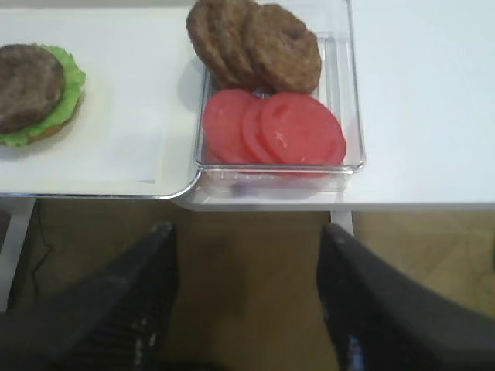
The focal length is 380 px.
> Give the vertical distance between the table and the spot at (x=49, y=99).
About 3.8 cm.
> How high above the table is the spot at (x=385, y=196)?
About 0.0 cm.
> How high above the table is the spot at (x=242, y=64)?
About 5.5 cm.
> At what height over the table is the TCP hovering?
About 19.0 cm.
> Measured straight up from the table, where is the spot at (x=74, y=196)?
About 1.9 cm.
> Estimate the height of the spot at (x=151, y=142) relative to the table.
About 0.0 cm.
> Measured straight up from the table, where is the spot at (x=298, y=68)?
About 3.2 cm.
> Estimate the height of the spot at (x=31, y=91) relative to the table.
About 4.2 cm.
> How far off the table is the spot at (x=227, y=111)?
About 4.1 cm.
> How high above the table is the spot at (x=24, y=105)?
About 4.2 cm.
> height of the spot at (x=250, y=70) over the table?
About 4.9 cm.
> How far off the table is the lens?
About 31.1 cm.
